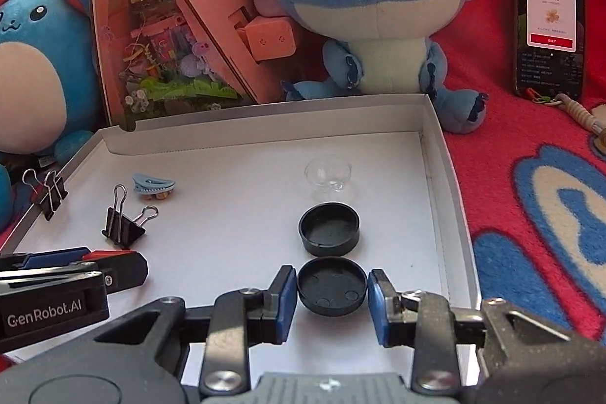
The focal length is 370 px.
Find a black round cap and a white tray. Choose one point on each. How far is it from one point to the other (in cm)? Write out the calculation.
Black round cap: at (329, 230), depth: about 20.6 cm
White tray: at (225, 230), depth: about 22.2 cm
Offset in the image plane: about 6.5 cm
Depth offset = 22.2 - 20.6 = 1.6 cm
Total distance = sqrt(offset in the image plane^2 + depth offset^2) = sqrt(6.5^2 + 1.6^2) = 6.7 cm
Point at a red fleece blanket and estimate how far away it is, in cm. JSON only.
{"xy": [569, 239], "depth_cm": 17.8}
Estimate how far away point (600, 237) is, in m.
0.173
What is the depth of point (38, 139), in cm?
28.6
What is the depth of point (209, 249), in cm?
21.1
